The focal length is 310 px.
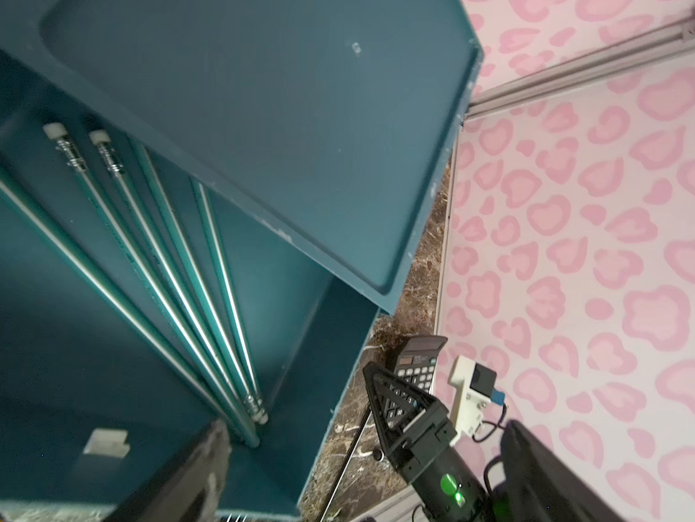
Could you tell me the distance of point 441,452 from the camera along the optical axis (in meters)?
0.295

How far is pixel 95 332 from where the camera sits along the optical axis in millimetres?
160

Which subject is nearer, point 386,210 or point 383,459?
point 386,210

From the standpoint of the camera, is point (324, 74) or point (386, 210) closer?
point (324, 74)

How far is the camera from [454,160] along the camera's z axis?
65.1 cm

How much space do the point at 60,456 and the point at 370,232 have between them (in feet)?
0.509

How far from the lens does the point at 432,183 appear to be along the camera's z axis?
199 mm

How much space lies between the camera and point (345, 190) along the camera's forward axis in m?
0.159

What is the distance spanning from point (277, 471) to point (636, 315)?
22.00 inches

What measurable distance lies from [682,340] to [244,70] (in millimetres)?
620

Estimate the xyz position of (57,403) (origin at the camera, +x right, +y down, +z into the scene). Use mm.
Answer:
(-135, 62, 153)

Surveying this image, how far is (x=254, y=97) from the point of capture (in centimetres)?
12.6

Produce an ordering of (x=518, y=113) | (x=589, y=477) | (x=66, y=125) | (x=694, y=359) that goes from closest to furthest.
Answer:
(x=66, y=125)
(x=694, y=359)
(x=589, y=477)
(x=518, y=113)

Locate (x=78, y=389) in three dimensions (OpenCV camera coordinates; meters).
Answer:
(-0.129, 0.058, 0.157)

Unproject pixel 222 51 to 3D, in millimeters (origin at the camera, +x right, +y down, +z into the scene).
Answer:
(-45, -72, 117)

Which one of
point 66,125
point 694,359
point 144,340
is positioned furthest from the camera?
point 694,359

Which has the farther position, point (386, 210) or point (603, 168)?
point (603, 168)

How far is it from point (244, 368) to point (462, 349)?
1.877ft

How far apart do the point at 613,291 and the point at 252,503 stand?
22.87 inches

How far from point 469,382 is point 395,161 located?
0.266 m

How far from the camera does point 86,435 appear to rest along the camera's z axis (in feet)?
0.469

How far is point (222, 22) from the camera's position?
11.7 cm

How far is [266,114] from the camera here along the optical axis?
13.0 cm
